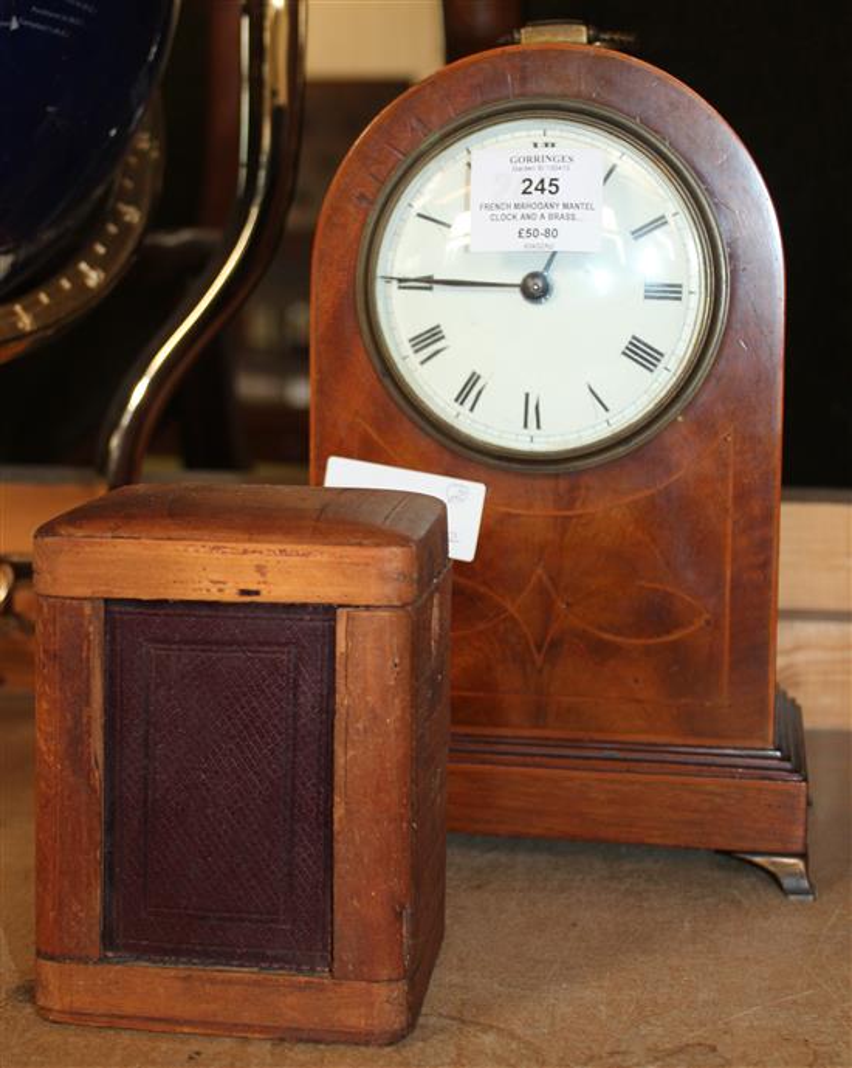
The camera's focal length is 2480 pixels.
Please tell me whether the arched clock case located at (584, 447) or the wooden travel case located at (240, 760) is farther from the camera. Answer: the arched clock case
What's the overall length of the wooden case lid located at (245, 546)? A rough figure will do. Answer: approx. 12 cm
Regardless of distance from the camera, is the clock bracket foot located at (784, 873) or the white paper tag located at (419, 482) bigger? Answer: the white paper tag
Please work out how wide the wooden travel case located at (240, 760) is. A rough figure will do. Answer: approx. 12 cm
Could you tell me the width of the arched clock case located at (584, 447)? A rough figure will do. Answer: approx. 16 cm
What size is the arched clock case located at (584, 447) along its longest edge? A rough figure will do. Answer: approx. 28 cm
